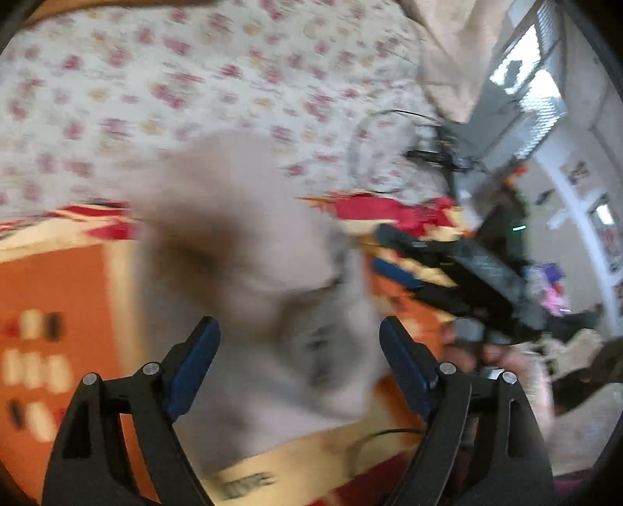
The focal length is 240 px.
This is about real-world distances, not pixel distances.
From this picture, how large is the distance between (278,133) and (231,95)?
0.330 ft

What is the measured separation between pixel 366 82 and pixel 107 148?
492 millimetres

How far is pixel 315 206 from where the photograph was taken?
42.7 cm

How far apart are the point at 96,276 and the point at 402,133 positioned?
0.677m

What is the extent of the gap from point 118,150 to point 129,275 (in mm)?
165

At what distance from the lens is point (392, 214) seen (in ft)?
1.387

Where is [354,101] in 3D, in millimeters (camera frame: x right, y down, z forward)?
(112, -317, 417)

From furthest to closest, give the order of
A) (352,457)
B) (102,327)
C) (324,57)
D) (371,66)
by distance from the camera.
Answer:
1. (371,66)
2. (324,57)
3. (352,457)
4. (102,327)

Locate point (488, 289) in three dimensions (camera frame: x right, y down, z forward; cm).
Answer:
(13.6, 2.5, 13.4)

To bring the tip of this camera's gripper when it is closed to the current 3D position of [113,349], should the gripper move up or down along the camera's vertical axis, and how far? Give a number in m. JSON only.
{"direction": "down", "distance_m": 0.055}

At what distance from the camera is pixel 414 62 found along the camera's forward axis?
0.400 m

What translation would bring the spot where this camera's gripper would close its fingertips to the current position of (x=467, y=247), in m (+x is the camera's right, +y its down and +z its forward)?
(0.115, -0.040, 0.006)

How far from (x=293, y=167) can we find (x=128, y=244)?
0.285 metres

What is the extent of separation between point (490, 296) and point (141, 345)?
0.303 m

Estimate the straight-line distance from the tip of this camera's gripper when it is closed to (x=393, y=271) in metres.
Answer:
0.154

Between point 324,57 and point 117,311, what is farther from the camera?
point 324,57

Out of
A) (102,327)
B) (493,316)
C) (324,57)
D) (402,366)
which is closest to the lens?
(402,366)

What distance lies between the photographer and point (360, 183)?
504mm

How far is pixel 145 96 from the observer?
0.217m

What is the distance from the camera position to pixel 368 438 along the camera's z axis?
22.3 centimetres

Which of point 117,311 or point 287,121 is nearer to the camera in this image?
point 117,311

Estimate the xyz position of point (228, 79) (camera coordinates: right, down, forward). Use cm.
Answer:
(-10.8, -26.4, 28.0)

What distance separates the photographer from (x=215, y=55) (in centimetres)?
24.9

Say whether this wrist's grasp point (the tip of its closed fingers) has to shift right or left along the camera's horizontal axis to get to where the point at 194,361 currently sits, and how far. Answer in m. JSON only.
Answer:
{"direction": "left", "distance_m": 0.041}

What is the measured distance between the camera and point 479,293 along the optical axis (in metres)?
0.145

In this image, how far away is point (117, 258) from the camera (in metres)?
0.222

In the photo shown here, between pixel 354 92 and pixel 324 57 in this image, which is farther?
pixel 354 92
